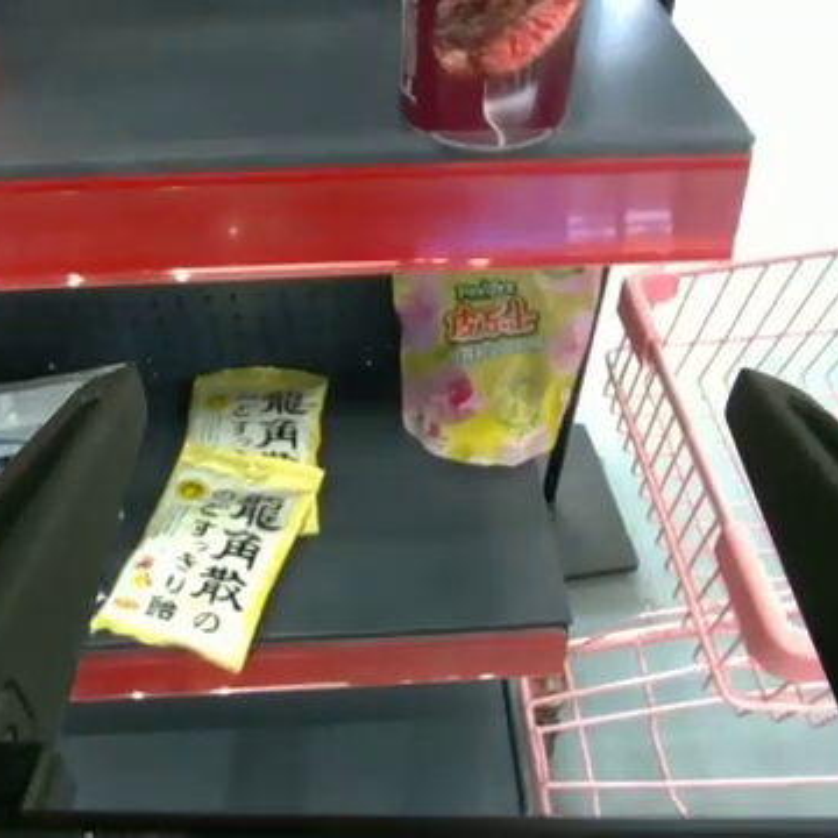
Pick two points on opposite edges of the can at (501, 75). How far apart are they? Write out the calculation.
Actual size: about 6.0 cm
Opposite edges: (401, 75), (571, 75)
Size in pixels = 571 - 401 = 170 px
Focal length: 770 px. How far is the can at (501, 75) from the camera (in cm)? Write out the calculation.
Depth = focal length * actual size / size in pixels = 770 * 6.0 / 170 = 27.2 cm
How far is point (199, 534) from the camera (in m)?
0.640
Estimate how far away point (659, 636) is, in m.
1.042
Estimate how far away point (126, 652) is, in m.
0.594
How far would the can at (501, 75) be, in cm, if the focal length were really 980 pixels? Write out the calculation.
Depth = focal length * actual size / size in pixels = 980 * 6.0 / 170 = 34.6 cm
